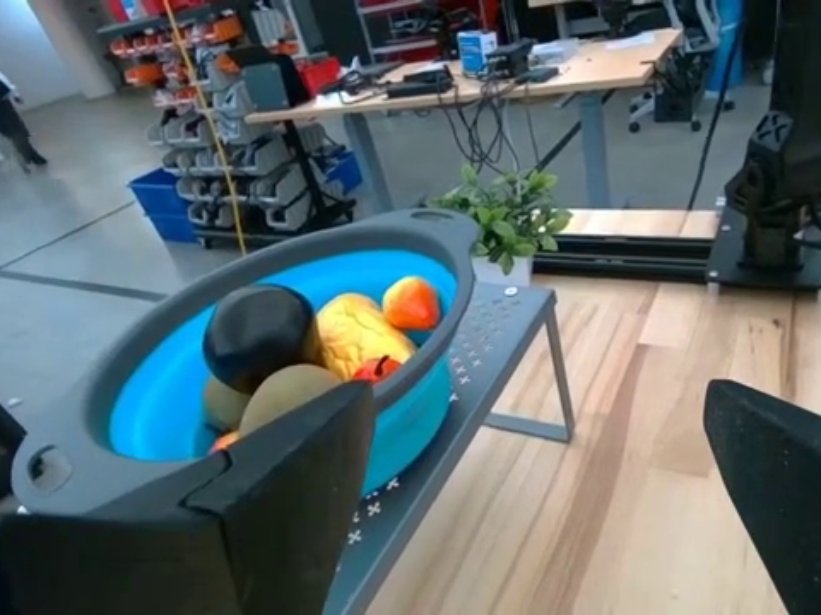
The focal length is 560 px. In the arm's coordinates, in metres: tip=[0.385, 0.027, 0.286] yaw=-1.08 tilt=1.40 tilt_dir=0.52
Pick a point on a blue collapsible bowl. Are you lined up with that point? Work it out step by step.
Blue collapsible bowl: at (122, 434)
Going straight down, the gripper lands: below the image
Gap right in the image ≈ -0.197 m
Gap up in the image ≈ 0.108 m
Image right, in the arm's axes = (cos(yaw), sin(yaw)) = (cos(-1.08), sin(-1.08)) = (0.471, -0.882)
Image up, in the arm's axes = (-sin(yaw), cos(yaw)) = (0.882, 0.471)
Move = gap right × image right + gap up × image up = -0.197 × (0.471, -0.882) + 0.108 × (0.882, 0.471) = (0.002, 0.225) m
Target = tip + move = (0.385, 0.027) + (0.002, 0.225) = (0.387, 0.252) m
Length of the move = √(0.002² + 0.225²) = 0.225 m
Lined up (within 0.02 m)? 0.225 ≥ 0.02, so no
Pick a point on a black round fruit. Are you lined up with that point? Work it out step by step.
Black round fruit: at (262, 327)
Going straight down, the gripper lands: below the image
Gap right in the image ≈ -0.129 m
Gap up in the image ≈ 0.138 m
Image right, in the arm's axes = (cos(yaw), sin(yaw)) = (cos(-1.08), sin(-1.08)) = (0.471, -0.882)
Image up, in the arm's axes = (-sin(yaw), cos(yaw)) = (0.882, 0.471)
Move = gap right × image right + gap up × image up = -0.129 × (0.471, -0.882) + 0.138 × (0.882, 0.471) = (0.061, 0.179) m
Target = tip + move = (0.385, 0.027) + (0.061, 0.179) = (0.446, 0.206) m
Length of the move = √(0.061² + 0.179²) = 0.189 m
Lined up (within 0.02 m)? 0.189 ≥ 0.02, so no
